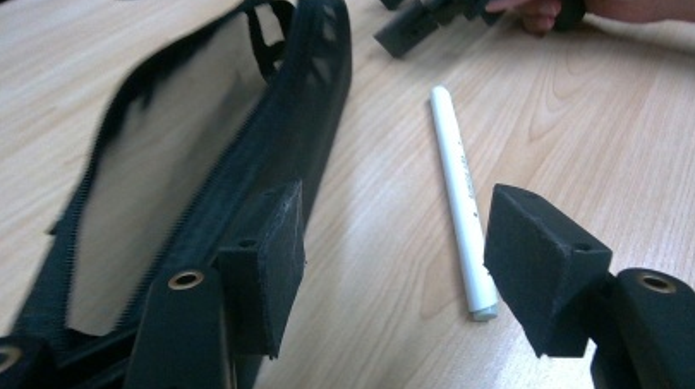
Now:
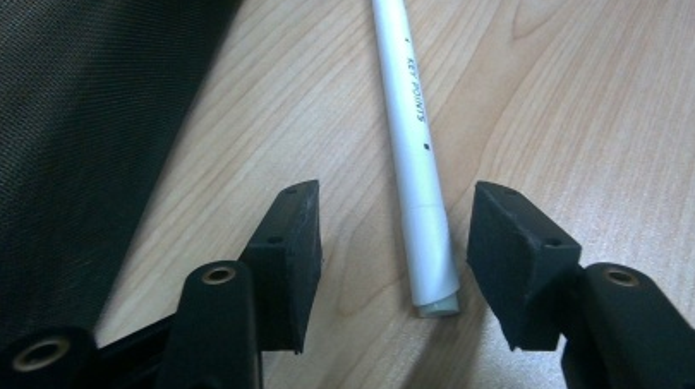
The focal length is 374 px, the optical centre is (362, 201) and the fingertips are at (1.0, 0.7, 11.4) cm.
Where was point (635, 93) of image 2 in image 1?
[614, 180]
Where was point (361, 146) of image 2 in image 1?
[429, 211]
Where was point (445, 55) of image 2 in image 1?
[483, 150]
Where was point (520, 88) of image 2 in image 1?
[535, 175]
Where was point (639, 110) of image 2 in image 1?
[616, 193]
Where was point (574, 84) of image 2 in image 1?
[572, 173]
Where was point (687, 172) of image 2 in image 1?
[648, 236]
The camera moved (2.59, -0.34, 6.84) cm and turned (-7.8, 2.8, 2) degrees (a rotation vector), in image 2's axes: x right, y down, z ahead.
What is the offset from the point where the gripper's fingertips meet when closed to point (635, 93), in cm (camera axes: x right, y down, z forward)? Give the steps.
In image 1: (614, 180)
Lens distortion: small
Corrected for the turn = (614, 180) rotated by (7.8, -2.8, -2) degrees = (591, 121)
Shift in x = 591 − 635 = -44 px
Pixels from centre = 591 − 362 = 229 px
Depth = (focal length × move right − pixels from centre × move ahead) ÷ shift = (374 × 2.59 − 229 × 6.84) ÷ (-44) = (968.66 − 1566.36) ÷ (-44) = -597.7 ÷ (-44) = 13.6 cm
Right of the camera = (x − centre x) × depth ÷ focal length = (635 − 362) × 13.6 ÷ 374 = 9.9 cm
Down from the camera = (y − centre y) × depth ÷ focal length = (93 − 201) × 13.6 ÷ 374 = -3.9 cm
Offset = (right, down, depth) − fingertips = (9.9, -3.9, 13.6) − (1.0, 0.7, 11.4) = (8.9, -4.6, 2.2) cm
Between the fingers? no
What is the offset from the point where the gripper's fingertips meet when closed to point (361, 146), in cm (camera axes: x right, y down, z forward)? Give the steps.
In image 1: (429, 211)
Lens distortion: small
Corrected for the turn = (429, 211) rotated by (7.8, -2.8, -2) degrees = (410, 158)
Shift in x = 410 − 361 = 49 px
Pixels from centre = 410 − 362 = 48 px
Depth = (focal length × move right − pixels from centre × move ahead) ÷ shift = (374 × 2.59 − 48 × 6.84) ÷ 49 = (968.66 − 328.32) ÷ 49 = 640.34 ÷ 49 = 13.1 cm
Right of the camera = (x − centre x) × depth ÷ focal length = (361 − 362) × 13.1 ÷ 374 = 0.0 cm
Down from the camera = (y − centre y) × depth ÷ focal length = (146 − 201) × 13.1 ÷ 374 = -1.9 cm
Offset = (right, down, depth) − fingertips = (0.0, -1.9, 13.1) − (1.0, 0.7, 11.4) = (-1.0, -2.6, 1.7) cm
Between the fingers? no
